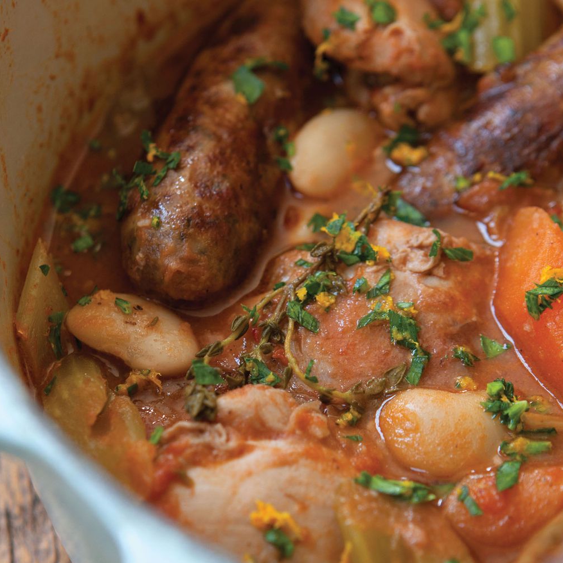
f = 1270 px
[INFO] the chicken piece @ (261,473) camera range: 21.8cm.
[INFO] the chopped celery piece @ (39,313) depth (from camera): 24.2cm.
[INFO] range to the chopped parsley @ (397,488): 22.2cm.
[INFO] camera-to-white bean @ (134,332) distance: 24.3cm.
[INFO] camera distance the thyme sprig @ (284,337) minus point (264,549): 3.2cm.
